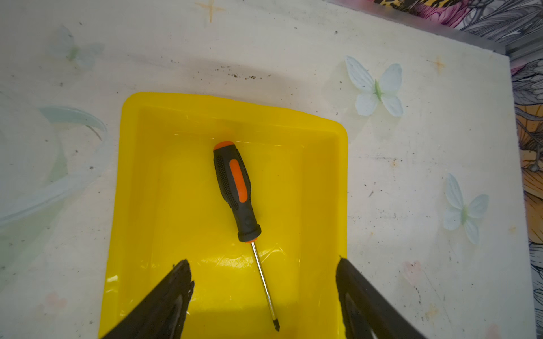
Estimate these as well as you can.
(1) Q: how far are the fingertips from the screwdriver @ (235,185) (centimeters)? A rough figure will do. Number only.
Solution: 10
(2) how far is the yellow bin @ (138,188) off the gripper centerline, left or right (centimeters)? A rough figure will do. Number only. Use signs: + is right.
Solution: -9
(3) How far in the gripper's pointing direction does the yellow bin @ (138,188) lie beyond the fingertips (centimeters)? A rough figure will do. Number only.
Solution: 6
